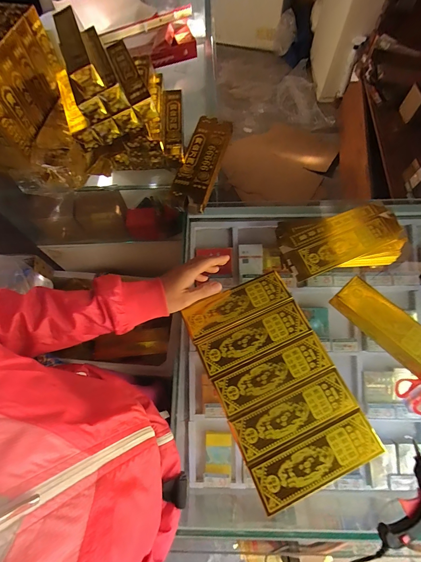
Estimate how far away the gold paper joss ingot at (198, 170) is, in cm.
67.5
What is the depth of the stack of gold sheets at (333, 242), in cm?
56.4
